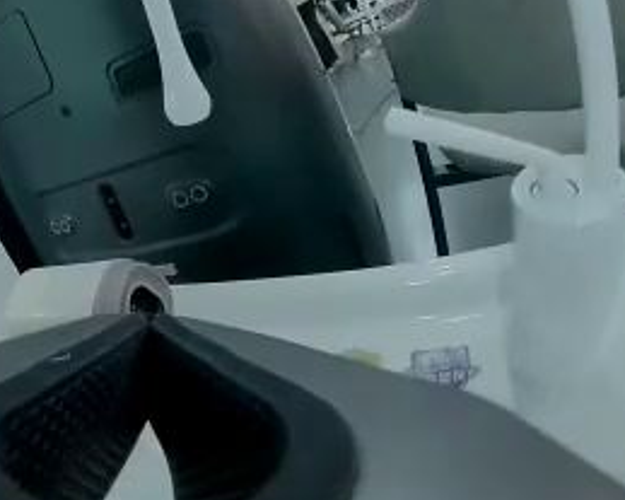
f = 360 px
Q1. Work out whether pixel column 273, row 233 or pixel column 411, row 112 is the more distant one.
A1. pixel column 273, row 233

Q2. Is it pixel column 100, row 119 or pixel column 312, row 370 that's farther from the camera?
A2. pixel column 100, row 119

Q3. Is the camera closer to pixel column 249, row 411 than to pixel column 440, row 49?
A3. yes

